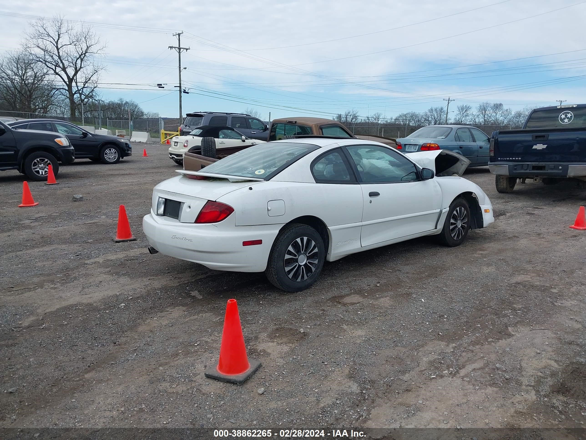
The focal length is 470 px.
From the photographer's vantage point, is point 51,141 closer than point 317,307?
No

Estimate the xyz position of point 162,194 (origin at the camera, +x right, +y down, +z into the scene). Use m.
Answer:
(-1.33, -0.26, 4.76)

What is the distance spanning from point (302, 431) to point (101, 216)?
680 centimetres

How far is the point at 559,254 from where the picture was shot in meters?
6.13

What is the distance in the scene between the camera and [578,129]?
29.9 feet

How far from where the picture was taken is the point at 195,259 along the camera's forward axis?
14.2 feet

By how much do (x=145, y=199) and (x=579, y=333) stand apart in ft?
27.9

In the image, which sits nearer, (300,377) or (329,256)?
(300,377)

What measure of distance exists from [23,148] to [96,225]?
606cm

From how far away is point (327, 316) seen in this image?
4.18 metres

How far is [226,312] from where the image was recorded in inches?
127

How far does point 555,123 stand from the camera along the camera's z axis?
10.6m

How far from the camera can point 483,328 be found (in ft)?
13.0

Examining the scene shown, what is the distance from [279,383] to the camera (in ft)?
10.3

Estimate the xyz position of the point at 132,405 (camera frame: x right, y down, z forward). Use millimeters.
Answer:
(-1005, 1158, 2914)

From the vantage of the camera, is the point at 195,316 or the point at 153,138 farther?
the point at 153,138

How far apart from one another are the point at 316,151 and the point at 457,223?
2.58 meters

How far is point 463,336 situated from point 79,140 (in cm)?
1544

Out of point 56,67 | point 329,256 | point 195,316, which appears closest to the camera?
point 195,316

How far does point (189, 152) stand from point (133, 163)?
990cm

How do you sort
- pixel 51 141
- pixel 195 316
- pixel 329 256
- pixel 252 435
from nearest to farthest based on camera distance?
pixel 252 435
pixel 195 316
pixel 329 256
pixel 51 141

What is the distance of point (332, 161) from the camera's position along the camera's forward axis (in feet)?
16.7

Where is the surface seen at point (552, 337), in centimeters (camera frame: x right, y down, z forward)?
(212, 96, 379)
